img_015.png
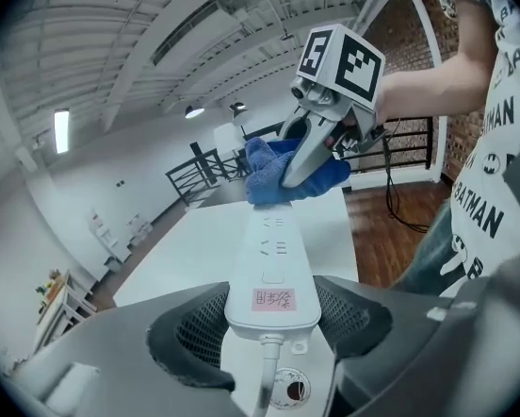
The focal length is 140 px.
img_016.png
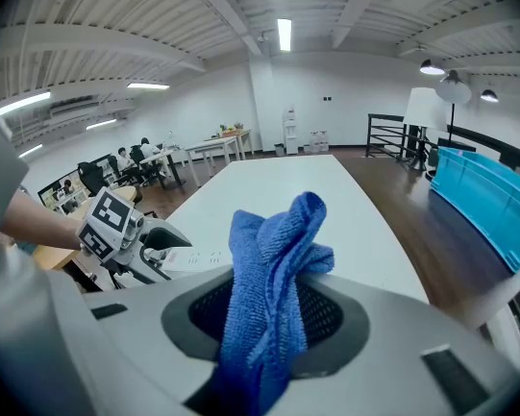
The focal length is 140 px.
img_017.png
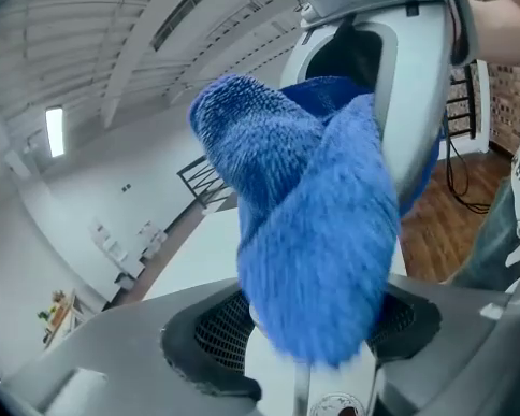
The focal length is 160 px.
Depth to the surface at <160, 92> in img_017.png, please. 3160 mm
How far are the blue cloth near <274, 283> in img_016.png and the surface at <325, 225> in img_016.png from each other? 257 mm
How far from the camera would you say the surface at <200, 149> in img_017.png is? 4192 mm
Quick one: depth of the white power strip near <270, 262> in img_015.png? 115 mm
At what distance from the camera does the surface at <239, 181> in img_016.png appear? 583 mm
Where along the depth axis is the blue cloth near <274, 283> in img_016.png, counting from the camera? 78 mm
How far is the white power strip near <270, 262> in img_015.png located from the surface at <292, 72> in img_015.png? 5462 mm
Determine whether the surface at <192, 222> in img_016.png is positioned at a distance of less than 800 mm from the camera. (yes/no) Yes
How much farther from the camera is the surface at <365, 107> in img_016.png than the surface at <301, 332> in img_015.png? 2400 mm
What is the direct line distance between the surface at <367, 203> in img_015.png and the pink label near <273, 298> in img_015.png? 1593 mm
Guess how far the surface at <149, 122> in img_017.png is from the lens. 3200 mm
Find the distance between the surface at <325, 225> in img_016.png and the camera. 298 mm
